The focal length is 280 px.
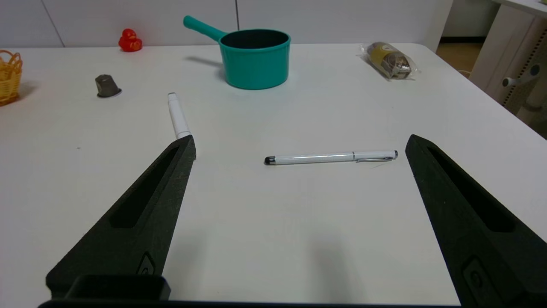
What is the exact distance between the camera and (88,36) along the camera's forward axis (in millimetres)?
619

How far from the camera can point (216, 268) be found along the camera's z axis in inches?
8.37

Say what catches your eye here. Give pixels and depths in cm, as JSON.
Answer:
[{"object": "white pen", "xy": [331, 158], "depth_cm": 30.4}]

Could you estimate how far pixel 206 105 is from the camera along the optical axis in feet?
1.339

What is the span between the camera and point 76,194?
0.276 meters

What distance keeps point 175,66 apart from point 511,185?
530 mm

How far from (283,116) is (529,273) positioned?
33.3 centimetres

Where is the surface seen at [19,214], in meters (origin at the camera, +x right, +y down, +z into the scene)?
(-0.241, 0.055, 0.258)

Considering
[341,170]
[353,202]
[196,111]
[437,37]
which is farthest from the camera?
[437,37]

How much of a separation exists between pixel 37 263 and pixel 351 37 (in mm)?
618

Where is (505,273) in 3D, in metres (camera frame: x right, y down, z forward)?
(0.052, 0.027, 0.062)

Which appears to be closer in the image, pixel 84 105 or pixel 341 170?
pixel 341 170

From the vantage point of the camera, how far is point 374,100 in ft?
1.338

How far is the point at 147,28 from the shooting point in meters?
0.603

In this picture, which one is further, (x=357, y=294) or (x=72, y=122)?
(x=72, y=122)

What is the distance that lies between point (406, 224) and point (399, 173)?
67 millimetres

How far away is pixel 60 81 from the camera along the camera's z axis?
1.601 ft

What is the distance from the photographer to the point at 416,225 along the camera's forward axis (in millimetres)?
238
